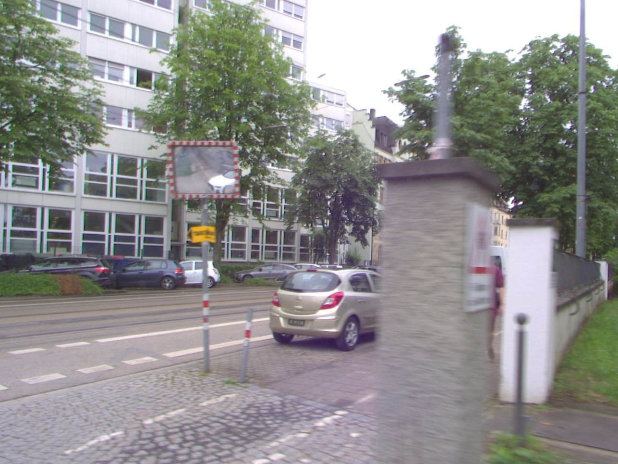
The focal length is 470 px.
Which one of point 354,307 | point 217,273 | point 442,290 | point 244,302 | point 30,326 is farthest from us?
point 217,273

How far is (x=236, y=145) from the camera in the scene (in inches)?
252

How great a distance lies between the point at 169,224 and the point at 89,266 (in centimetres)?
1335

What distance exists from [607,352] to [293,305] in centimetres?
527

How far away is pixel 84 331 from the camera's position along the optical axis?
10.1 meters

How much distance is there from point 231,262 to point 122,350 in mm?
32127

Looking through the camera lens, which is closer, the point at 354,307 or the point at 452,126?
the point at 452,126

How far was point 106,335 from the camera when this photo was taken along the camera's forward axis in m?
9.68

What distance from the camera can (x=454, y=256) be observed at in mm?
2195

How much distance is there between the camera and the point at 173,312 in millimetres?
13673

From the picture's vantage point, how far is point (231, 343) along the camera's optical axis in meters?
9.30

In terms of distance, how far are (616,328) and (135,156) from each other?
30.9 meters

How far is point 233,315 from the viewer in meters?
13.5

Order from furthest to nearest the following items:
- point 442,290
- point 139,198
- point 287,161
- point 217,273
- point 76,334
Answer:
point 139,198
point 287,161
point 217,273
point 76,334
point 442,290

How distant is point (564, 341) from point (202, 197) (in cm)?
544

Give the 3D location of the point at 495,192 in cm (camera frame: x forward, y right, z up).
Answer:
(250, 102, 21)

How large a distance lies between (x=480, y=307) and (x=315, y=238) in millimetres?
44683

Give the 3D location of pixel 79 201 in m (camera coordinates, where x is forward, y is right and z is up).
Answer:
(31.71, -14.39, 1.82)

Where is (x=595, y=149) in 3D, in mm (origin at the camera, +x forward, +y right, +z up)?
(25137, 16001, 4460)

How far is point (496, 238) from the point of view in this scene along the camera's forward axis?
8.30 ft

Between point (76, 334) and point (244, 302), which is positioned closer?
point (76, 334)

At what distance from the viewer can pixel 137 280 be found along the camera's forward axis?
916 inches
